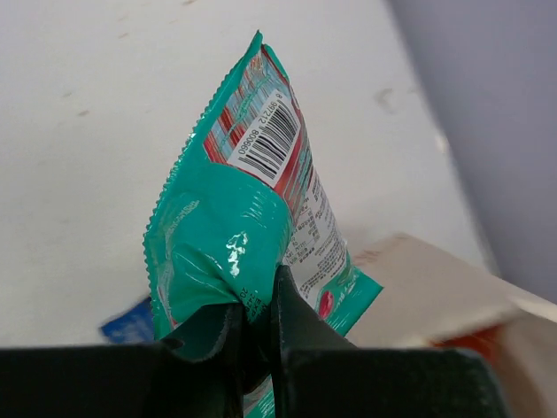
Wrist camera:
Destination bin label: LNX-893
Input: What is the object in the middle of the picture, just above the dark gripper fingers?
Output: a shiny teal packet
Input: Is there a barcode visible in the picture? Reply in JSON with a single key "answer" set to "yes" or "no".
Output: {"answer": "yes"}
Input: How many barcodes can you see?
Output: You can see one barcode.
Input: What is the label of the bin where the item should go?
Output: The item should go to the bin labelled LNX-893.
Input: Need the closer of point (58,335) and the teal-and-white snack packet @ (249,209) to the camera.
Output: teal-and-white snack packet @ (249,209)
